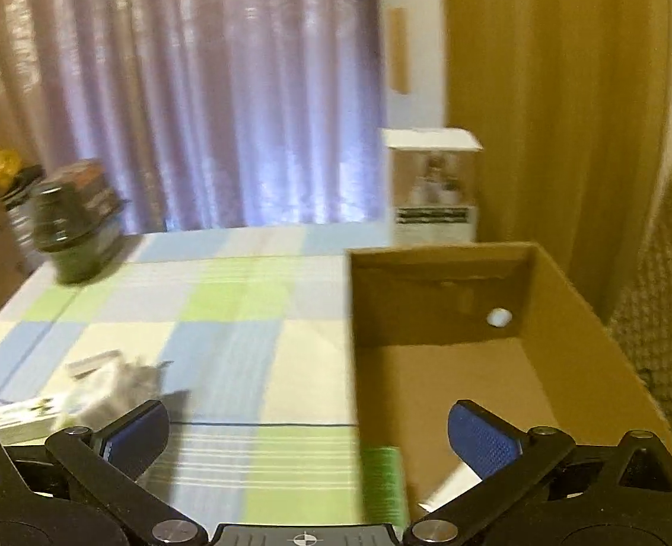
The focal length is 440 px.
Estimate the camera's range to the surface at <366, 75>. around 142.5 cm
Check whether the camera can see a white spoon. no
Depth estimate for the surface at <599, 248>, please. around 84.6 cm
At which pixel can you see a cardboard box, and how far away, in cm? <573, 326>, 36.8 cm
